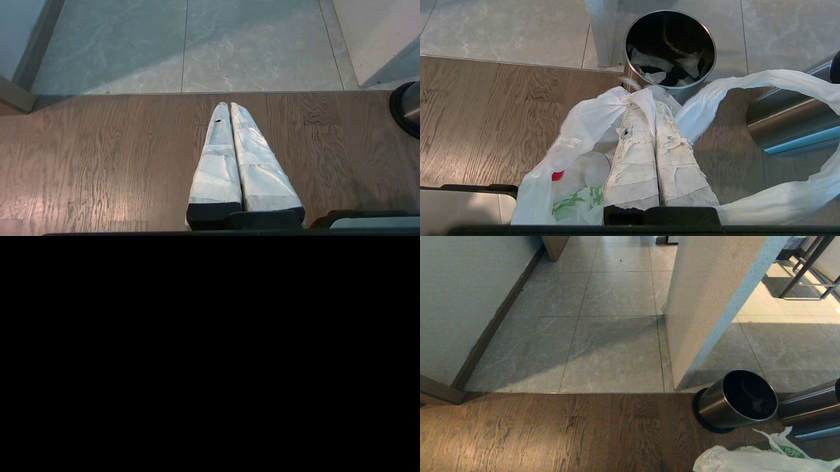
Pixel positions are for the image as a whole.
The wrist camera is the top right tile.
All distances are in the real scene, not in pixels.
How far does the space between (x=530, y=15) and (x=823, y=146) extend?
1105 mm

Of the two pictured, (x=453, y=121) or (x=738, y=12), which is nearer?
(x=453, y=121)

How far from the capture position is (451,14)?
2.721 ft

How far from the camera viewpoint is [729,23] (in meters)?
0.87

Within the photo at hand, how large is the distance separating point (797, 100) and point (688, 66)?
1.049 ft

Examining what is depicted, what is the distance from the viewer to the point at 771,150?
0.71 meters

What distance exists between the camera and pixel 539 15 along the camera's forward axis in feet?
2.76

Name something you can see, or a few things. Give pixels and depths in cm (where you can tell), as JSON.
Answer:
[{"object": "trash bag", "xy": [577, 137]}, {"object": "steel bin", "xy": [671, 48], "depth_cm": 57.1}]

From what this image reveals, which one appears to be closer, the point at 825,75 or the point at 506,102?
the point at 825,75

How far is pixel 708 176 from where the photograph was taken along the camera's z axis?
0.69 meters

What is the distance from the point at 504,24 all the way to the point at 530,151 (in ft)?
1.72

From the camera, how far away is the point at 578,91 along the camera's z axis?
750mm

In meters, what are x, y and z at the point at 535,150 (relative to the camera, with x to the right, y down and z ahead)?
(-0.309, 0.097, 0.687)

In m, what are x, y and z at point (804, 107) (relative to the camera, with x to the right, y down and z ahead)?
(0.470, -0.036, 0.563)

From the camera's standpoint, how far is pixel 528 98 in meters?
0.74

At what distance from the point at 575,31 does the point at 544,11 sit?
165mm

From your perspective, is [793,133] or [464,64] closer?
[793,133]

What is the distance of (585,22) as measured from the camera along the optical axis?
2.755 ft
